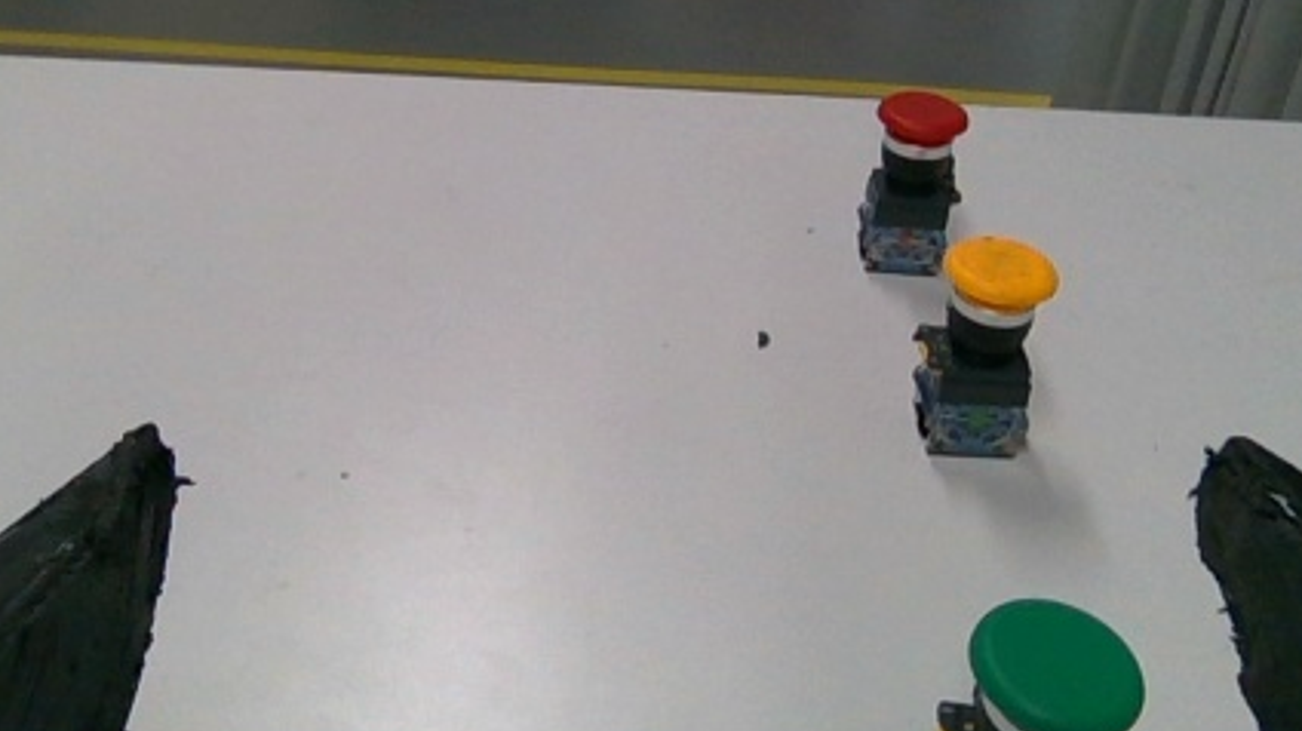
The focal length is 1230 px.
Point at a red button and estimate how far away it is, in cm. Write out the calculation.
Pixel: (919, 118)
Opposite edges: (882, 119), (968, 119)
Span in pixels = 968 - 882 = 86 px
True span ≈ 3.5 cm
Depth = focal length · true span / span in pixels = 1230 · 3.5 / 86 = 50.1 cm
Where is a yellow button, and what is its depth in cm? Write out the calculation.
Pixel: (1002, 274)
Opposite edges: (947, 274), (1057, 274)
Span in pixels = 1057 - 947 = 110 px
True span ≈ 3.6 cm
Depth = focal length · true span / span in pixels = 1230 · 3.6 / 110 = 40.3 cm
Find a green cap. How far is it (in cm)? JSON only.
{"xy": [1057, 671], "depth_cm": 26.3}
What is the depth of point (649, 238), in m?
0.554
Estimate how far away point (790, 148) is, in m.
0.624
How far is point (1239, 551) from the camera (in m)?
0.094
